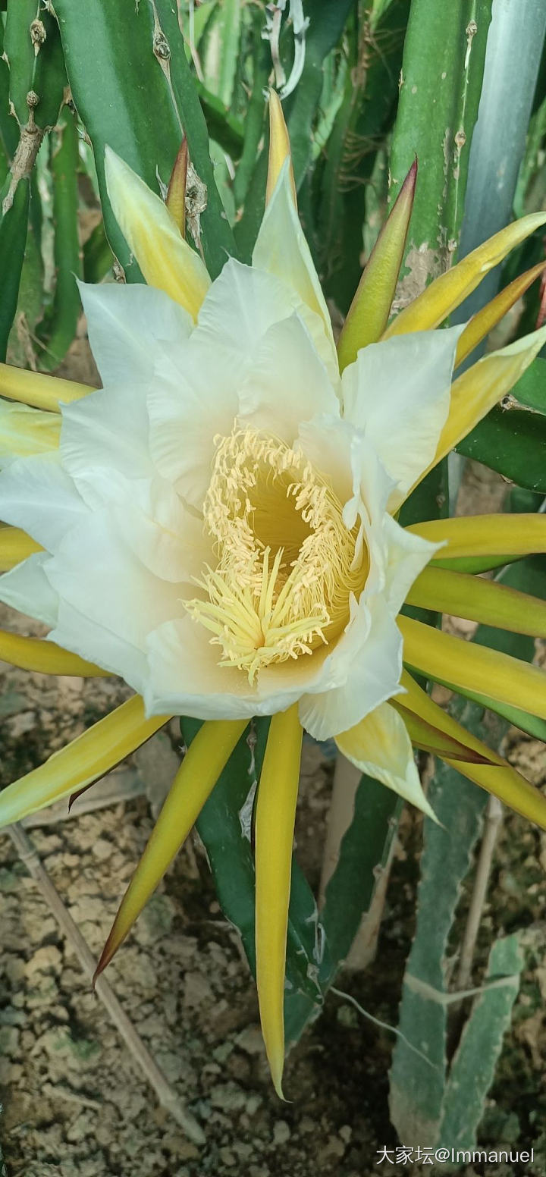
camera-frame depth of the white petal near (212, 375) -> ~306 millimetres
